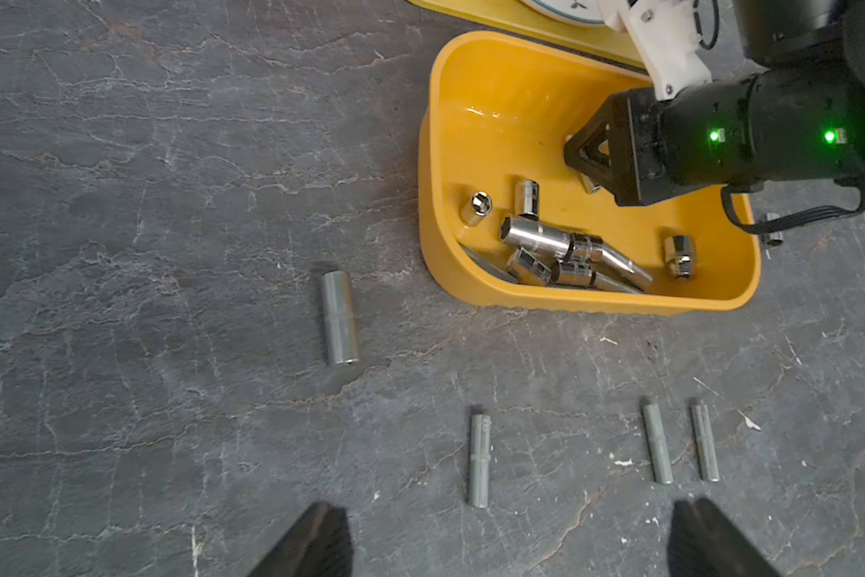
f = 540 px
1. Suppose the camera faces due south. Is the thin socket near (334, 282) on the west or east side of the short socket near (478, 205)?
east
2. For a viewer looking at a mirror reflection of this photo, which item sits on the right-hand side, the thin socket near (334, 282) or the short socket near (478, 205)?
the thin socket
